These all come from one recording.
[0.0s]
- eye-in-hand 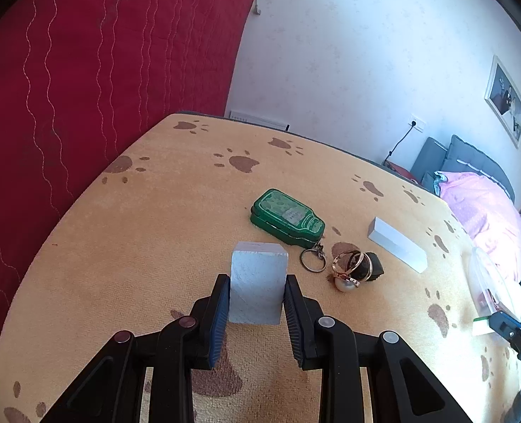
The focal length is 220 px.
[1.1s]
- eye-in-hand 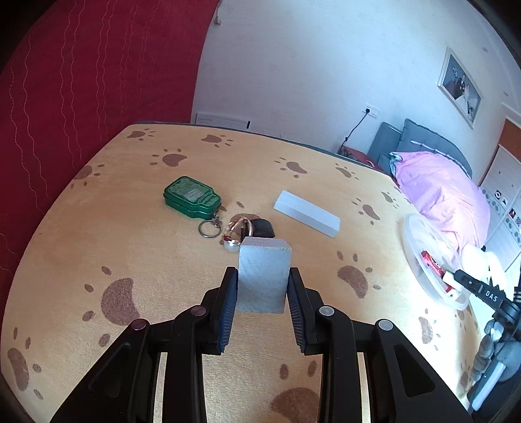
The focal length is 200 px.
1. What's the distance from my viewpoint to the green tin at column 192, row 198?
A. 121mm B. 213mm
B.
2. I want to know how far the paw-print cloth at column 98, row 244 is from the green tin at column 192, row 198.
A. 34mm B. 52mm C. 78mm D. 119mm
D.
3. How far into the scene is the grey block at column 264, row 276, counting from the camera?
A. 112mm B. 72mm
A.
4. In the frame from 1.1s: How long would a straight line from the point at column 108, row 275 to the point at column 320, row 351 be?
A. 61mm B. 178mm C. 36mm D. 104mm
B.
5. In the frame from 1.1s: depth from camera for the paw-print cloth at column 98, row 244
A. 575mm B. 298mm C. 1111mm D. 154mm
D.
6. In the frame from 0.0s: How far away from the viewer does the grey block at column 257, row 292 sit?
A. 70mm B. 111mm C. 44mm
B.
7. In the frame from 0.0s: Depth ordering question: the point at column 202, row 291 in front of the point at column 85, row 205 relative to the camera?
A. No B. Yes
B.
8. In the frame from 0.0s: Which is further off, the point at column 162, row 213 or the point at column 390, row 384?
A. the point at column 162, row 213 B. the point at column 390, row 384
A.
